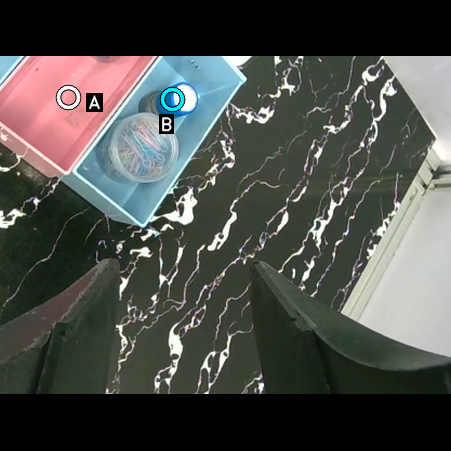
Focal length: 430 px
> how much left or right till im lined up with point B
Measured sideways from the fingers, the position of point B is 0.4 in left.
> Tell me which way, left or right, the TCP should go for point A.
Point A lies to the gripper's left.
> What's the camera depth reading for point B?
In this image, the depth of point B is roughly 14.1 in.
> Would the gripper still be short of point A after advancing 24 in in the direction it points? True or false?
false
